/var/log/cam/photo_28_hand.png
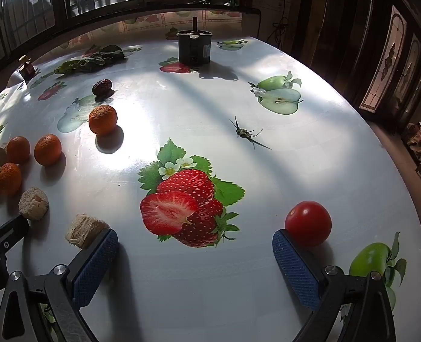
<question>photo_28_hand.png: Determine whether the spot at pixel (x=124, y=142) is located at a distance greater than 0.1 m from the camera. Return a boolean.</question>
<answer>true</answer>
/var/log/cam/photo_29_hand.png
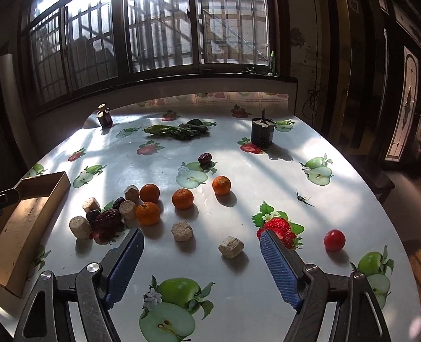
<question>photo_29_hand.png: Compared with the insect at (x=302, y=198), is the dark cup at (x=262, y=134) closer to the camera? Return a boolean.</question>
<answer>false</answer>
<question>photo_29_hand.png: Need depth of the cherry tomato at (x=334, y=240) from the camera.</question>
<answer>The scene depth at the cherry tomato at (x=334, y=240) is 0.185 m.</answer>
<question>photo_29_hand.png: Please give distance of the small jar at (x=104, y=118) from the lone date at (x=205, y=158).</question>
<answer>A string stretched from the small jar at (x=104, y=118) to the lone date at (x=205, y=158) would measure 0.549 m.</answer>
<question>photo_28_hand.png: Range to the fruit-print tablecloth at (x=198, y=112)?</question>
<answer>Relative to the camera, the fruit-print tablecloth at (x=198, y=112) sits at a depth of 0.192 m.</answer>
